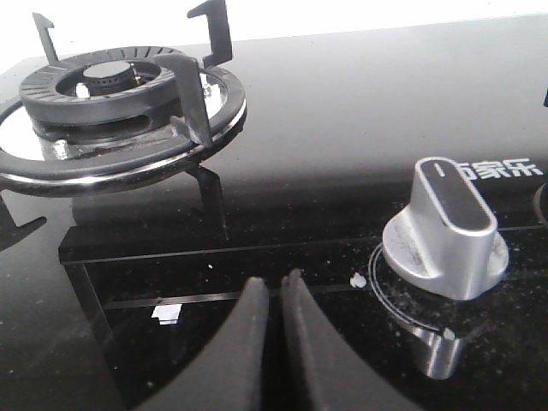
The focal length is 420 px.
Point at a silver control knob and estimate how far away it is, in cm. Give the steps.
Position in the image: (445, 226)
Edge pixels: (426, 290), (474, 188)
Size in pixels = √((474 − 426)² + (290 − 188)²) = 113 px
Actual size ≈ 3.9 cm
Distance from the camera = focal length × actual size / size in pixels = 420 × 3.9 / 113 = 14.5 cm
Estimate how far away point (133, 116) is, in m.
0.291
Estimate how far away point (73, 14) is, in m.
0.529
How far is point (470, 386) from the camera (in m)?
0.127
